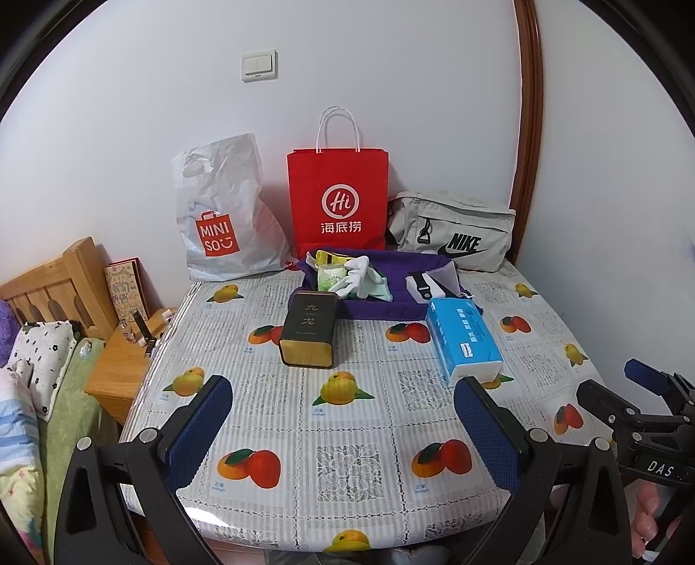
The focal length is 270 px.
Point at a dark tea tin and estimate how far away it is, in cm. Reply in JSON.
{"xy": [309, 333], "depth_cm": 38.5}
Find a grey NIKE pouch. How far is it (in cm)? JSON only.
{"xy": [452, 235], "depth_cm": 60.4}
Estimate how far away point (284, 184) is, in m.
0.647
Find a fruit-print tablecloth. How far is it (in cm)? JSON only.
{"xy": [348, 461], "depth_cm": 28.9}
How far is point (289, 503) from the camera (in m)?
0.242
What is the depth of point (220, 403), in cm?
9.6
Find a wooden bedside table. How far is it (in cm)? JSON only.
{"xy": [122, 365], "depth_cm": 57.6}
